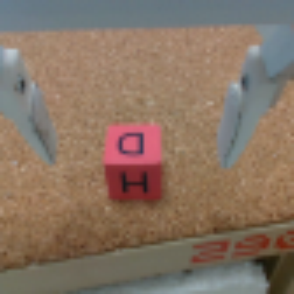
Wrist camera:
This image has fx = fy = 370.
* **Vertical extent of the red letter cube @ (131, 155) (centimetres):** 3.5
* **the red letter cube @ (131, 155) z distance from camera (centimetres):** 22.4
